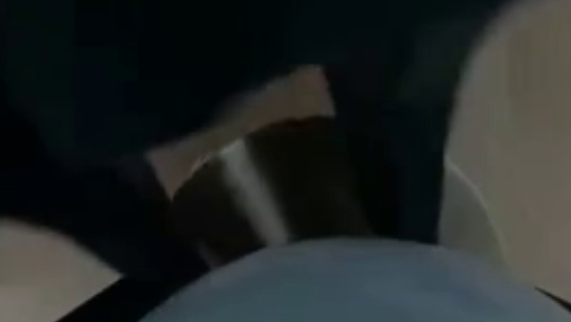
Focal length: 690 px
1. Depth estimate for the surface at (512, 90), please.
19.4 centimetres
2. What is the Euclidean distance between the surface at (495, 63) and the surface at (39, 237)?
13.6 centimetres
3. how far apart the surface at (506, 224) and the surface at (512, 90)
3.7 centimetres
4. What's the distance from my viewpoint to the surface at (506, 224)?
19.6 centimetres
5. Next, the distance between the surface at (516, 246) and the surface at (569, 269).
1.6 centimetres
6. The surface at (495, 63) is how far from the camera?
19.4 centimetres
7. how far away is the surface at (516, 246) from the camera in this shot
19.6 centimetres
